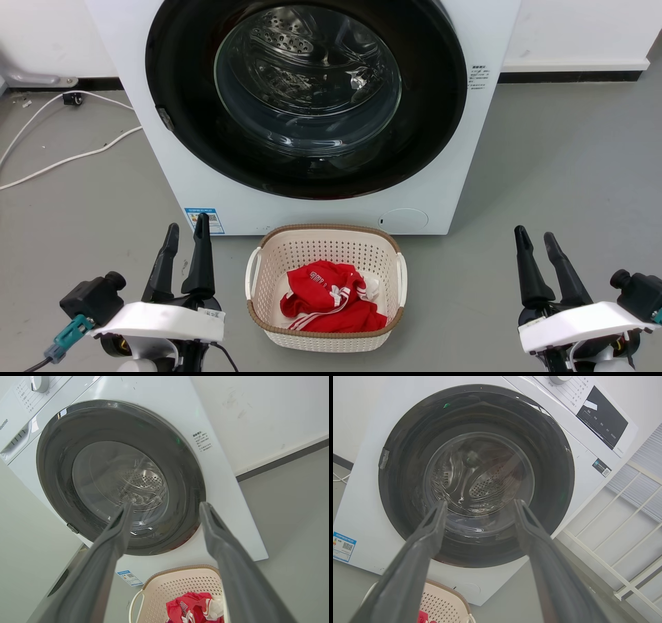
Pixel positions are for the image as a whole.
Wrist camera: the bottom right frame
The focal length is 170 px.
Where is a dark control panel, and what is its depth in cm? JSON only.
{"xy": [602, 420], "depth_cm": 42.4}
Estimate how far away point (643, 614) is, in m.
1.55
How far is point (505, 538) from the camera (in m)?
0.51
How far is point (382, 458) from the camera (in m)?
0.38
